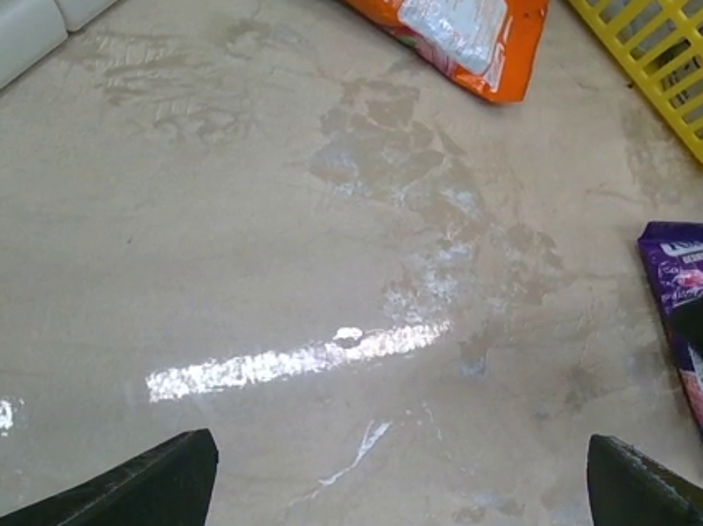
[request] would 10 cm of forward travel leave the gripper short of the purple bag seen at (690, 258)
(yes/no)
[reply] Yes
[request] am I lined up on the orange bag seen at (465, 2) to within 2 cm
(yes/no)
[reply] No
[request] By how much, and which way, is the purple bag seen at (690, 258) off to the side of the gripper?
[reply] Should be 17.5 cm to the right.
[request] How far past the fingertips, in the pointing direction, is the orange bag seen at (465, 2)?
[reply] About 31.9 cm along the axis.
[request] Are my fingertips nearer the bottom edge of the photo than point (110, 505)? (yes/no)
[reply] No.
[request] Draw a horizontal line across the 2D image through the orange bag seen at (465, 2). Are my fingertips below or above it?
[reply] In the 2D image, the fingertips are below the orange bag seen at (465, 2).
